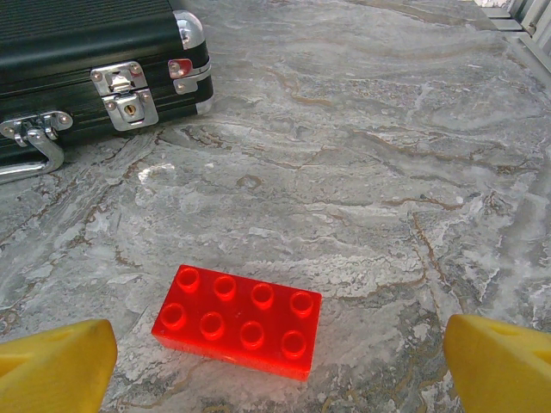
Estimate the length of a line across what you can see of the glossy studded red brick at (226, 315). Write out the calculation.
True span ≈ 6.3 cm
Edge pixels: (164, 300), (315, 338)
Span in pixels = √((315 − 164)² + (338 − 300)²) = 156 px
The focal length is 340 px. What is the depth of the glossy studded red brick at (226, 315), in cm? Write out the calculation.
Depth = focal length × true span ÷ span in pixels = 340 × 6.3 ÷ 156 = 13.7 cm
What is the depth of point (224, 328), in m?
0.131
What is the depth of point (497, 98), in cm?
25.5
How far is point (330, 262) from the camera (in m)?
0.171
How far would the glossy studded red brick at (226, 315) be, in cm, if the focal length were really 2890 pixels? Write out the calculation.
Depth = focal length × true span ÷ span in pixels = 2890 × 6.3 ÷ 156 = 116.7 cm
